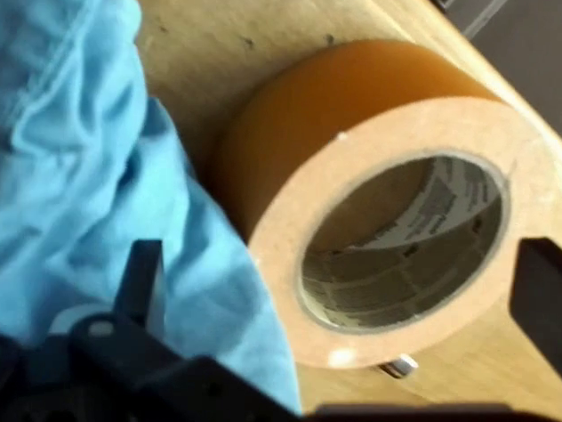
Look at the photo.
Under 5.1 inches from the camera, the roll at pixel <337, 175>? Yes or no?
no
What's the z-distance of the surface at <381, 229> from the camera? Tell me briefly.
11.4 inches, roughly.
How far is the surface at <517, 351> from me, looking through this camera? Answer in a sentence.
I'd say 15.3 inches.
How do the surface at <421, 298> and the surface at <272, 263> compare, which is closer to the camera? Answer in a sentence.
The surface at <272, 263> sits closer.
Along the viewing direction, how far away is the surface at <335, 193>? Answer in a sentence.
The depth is 8.0 inches.
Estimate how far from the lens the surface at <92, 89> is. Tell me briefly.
Depth: 5.8 inches.
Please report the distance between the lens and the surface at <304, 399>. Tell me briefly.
Looks like 13.9 inches.
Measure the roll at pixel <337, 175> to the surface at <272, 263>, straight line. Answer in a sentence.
The distance is about 1.4 inches.
